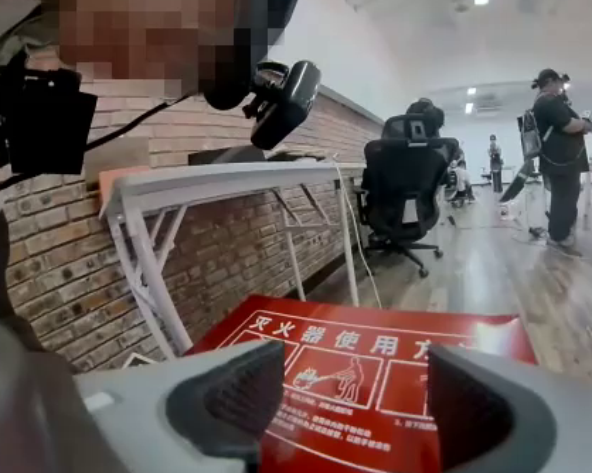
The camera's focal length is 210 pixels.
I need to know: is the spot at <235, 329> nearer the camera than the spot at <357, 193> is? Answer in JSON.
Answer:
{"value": true}
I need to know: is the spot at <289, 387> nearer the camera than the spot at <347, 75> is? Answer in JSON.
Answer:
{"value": true}
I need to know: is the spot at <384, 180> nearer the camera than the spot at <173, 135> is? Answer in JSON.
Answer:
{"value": false}
